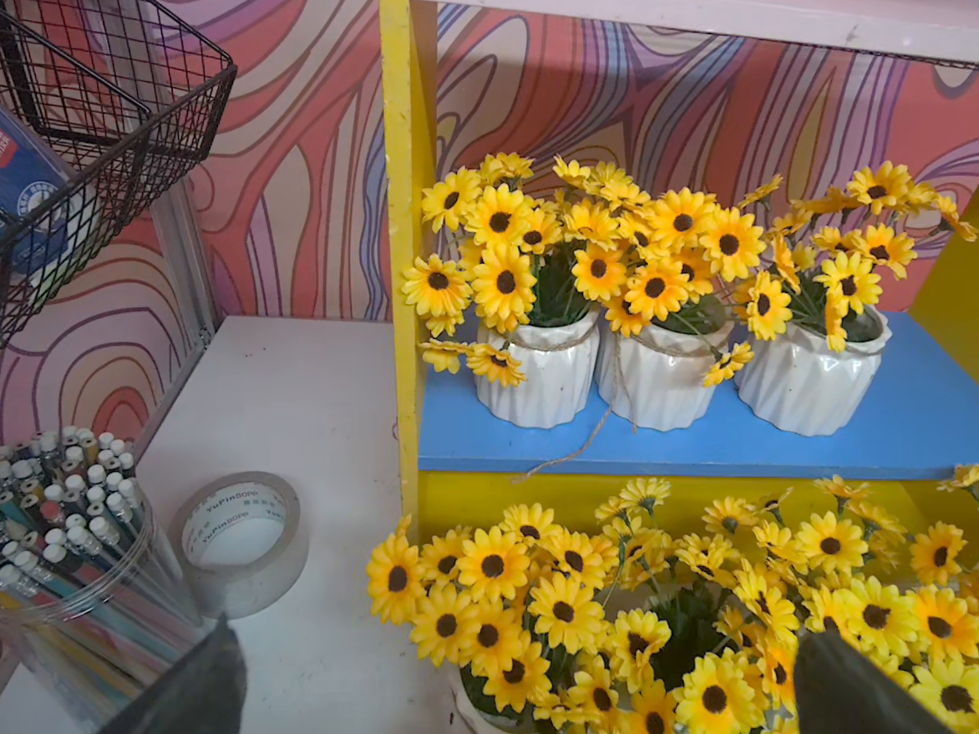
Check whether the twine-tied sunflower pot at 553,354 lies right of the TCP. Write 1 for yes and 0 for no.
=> 1
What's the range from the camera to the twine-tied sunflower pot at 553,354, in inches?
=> 14.6in.
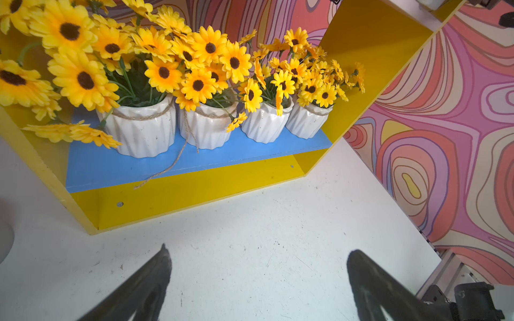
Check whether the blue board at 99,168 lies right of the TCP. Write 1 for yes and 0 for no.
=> 0
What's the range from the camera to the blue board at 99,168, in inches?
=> 9.0in.
